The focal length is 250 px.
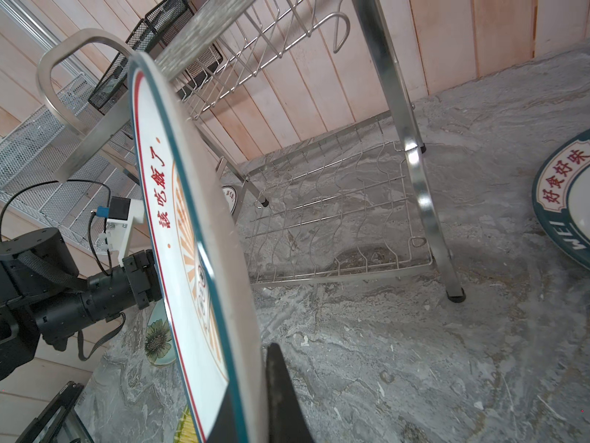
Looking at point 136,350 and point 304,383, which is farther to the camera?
point 136,350

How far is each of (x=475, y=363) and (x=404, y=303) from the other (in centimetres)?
7.6

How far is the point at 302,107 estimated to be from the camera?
60.3 cm

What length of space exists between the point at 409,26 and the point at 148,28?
0.443m

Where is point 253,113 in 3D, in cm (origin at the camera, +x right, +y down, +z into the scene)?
(-11.6, -27.3, 65.1)

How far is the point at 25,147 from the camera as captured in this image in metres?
0.473

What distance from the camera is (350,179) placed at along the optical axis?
0.483m

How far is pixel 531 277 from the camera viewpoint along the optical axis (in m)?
0.284

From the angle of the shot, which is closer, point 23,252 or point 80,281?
point 23,252

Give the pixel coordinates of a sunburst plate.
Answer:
(184, 230)

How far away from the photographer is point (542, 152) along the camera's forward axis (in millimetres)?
347

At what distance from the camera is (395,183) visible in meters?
0.426

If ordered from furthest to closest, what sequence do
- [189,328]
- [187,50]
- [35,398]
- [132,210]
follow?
[35,398], [132,210], [189,328], [187,50]

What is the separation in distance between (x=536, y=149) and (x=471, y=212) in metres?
0.104

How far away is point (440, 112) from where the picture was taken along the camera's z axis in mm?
463

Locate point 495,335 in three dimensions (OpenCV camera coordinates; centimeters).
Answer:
(18.7, 10.2, 27.1)

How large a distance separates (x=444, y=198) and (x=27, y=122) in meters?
0.830

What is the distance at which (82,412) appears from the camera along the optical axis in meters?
0.501
